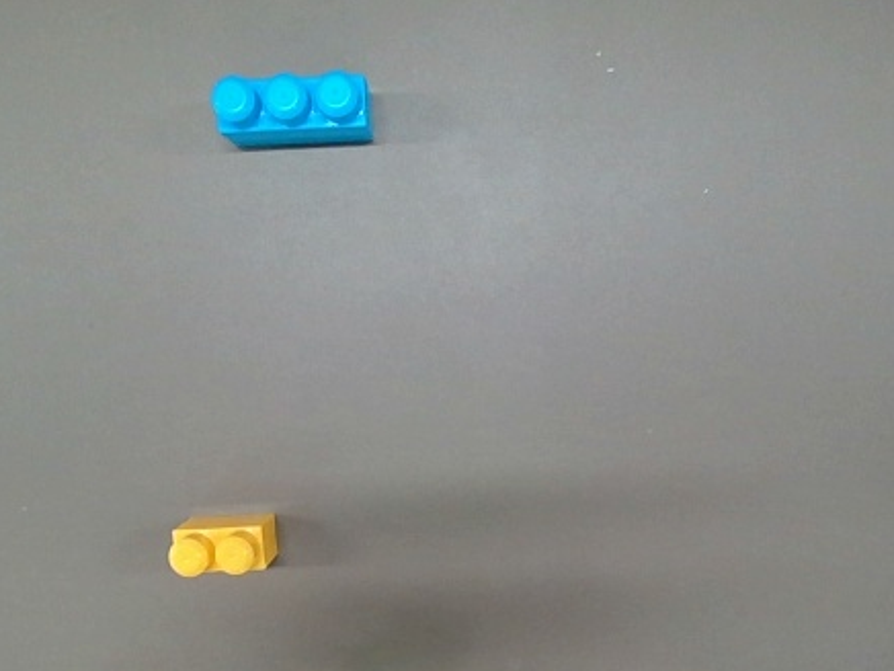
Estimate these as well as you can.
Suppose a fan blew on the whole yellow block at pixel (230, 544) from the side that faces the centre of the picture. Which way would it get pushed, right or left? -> Left.
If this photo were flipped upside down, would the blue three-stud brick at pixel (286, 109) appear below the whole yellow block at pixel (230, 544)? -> Yes.
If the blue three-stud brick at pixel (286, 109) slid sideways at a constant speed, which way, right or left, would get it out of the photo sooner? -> Left.
